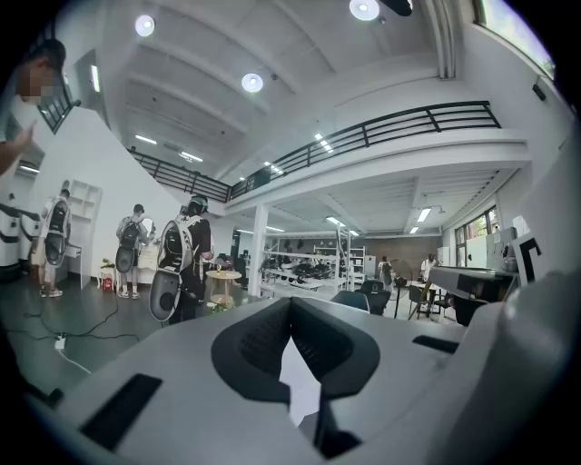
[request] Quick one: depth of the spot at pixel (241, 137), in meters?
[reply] The spot at pixel (241, 137) sits about 7.101 m away.
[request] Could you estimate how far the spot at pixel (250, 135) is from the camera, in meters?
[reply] It's 6.807 m away.
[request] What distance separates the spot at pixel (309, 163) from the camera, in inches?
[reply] The camera is 148.4 in from the spot at pixel (309, 163).
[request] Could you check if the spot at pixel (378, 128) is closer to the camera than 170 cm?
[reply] no
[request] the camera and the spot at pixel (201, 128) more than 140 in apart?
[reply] yes
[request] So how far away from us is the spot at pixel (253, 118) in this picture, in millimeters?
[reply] 5903 mm from the camera.
